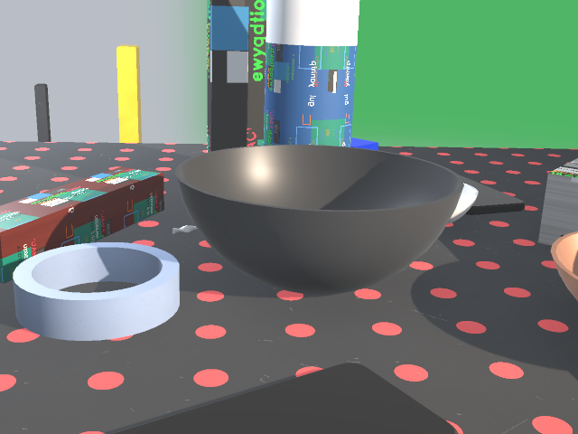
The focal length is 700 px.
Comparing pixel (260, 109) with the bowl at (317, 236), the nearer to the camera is the bowl at (317, 236).
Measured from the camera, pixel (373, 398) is 31.9 centimeters away.
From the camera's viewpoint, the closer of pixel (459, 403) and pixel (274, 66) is pixel (459, 403).
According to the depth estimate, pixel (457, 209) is 58.4 centimeters from the camera.
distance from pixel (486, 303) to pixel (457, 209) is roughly 15.0 centimeters
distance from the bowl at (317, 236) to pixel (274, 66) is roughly 22.3 centimeters
